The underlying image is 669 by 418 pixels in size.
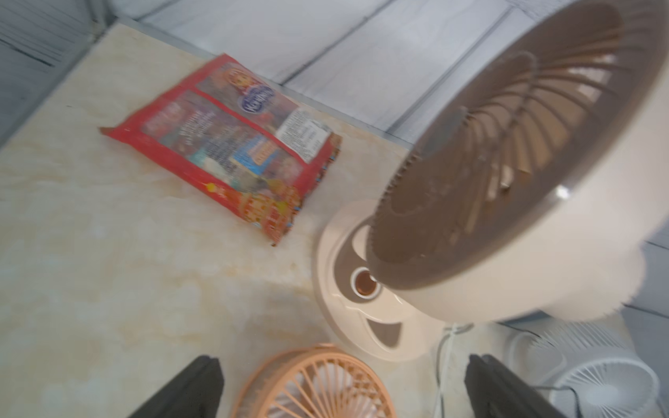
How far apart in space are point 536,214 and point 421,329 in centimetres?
27.5

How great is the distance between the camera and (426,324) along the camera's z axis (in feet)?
1.172

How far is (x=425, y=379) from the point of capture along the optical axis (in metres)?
0.345

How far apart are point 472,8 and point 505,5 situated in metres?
0.044

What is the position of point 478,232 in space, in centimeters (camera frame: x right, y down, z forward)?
(7.5, 1.1, 14.1)

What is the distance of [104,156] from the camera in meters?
0.292

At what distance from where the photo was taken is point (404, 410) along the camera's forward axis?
31.9 centimetres

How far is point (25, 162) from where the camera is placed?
257 mm

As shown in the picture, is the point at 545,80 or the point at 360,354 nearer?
the point at 545,80

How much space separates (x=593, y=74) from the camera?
12.9 centimetres

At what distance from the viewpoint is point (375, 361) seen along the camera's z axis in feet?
1.070

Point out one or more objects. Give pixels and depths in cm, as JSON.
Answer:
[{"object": "snack bag", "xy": [227, 145], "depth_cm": 32.9}]

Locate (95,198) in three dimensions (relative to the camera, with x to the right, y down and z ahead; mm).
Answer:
(-248, -11, 269)

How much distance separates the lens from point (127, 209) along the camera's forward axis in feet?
0.911

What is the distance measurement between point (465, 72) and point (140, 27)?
51.7 centimetres

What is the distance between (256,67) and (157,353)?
1.329 feet

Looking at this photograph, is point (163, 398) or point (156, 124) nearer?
point (163, 398)

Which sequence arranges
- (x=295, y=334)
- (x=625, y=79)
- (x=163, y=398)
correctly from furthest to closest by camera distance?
(x=295, y=334), (x=625, y=79), (x=163, y=398)
